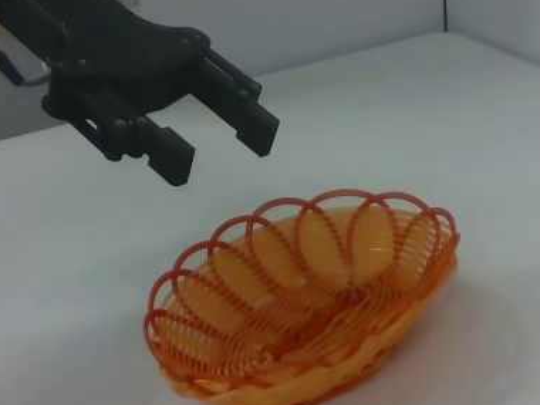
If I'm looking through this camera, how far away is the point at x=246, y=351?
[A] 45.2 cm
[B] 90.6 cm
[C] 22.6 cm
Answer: A
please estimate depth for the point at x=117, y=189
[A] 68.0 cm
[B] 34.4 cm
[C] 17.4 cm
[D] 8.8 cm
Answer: A
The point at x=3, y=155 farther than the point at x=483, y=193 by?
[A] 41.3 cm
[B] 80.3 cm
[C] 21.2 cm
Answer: C
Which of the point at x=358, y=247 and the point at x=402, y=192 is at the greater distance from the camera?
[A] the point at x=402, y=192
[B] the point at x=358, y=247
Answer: A
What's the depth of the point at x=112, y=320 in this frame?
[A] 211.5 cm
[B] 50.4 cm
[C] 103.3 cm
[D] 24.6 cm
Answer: B
